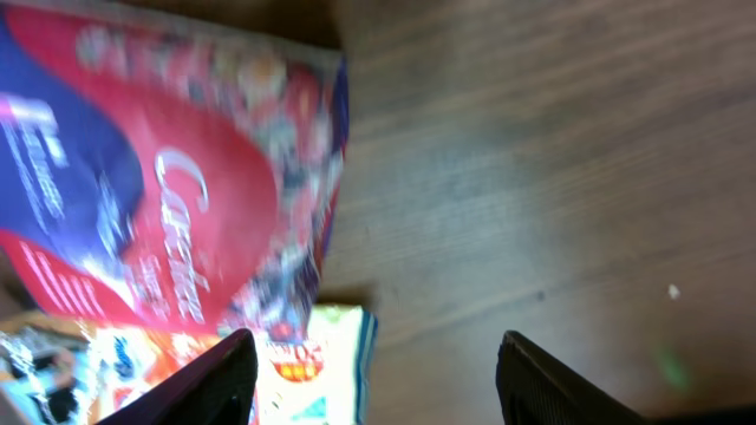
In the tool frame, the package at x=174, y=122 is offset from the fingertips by 57 mm left, 49 mm up and 37 mm forward.
